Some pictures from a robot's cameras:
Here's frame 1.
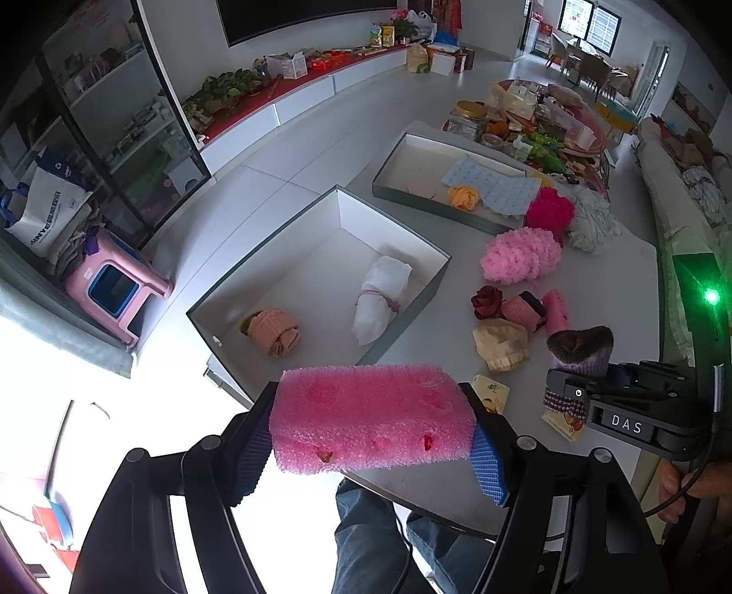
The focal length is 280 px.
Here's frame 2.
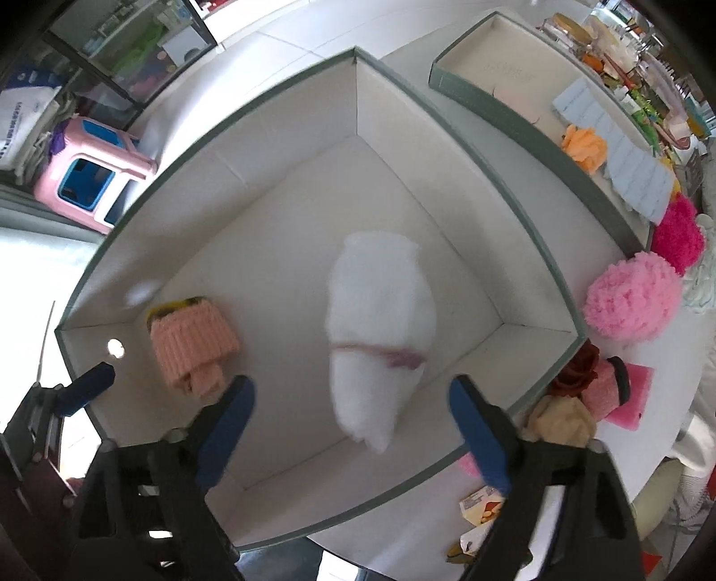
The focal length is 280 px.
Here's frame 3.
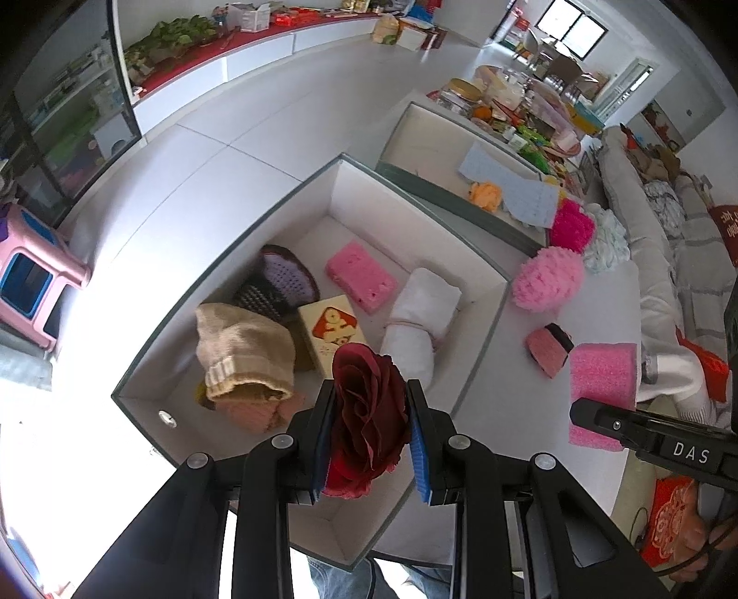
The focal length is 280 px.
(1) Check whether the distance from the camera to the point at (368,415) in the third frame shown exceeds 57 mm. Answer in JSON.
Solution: {"answer": true}
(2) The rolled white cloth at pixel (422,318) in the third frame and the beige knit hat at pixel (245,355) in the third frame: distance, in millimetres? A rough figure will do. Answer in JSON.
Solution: {"answer_mm": 158}
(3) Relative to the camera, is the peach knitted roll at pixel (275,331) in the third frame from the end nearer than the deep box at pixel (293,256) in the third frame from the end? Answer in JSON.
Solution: {"answer": true}
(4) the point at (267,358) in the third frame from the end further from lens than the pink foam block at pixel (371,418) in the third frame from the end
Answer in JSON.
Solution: {"answer": true}
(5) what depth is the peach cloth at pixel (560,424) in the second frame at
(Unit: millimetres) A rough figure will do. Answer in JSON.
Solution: {"answer_mm": 165}
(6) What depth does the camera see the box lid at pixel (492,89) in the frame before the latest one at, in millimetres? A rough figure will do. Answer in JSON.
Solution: {"answer_mm": 189}
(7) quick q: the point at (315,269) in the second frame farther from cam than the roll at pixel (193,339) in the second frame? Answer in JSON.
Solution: {"answer": true}
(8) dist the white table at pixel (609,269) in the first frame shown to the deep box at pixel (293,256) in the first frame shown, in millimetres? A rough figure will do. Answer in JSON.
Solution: {"answer_mm": 644}
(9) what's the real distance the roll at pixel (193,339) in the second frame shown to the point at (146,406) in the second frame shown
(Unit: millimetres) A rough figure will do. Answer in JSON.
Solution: {"answer_mm": 88}
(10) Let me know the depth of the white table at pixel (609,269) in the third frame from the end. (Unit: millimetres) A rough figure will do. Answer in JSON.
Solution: {"answer_mm": 445}
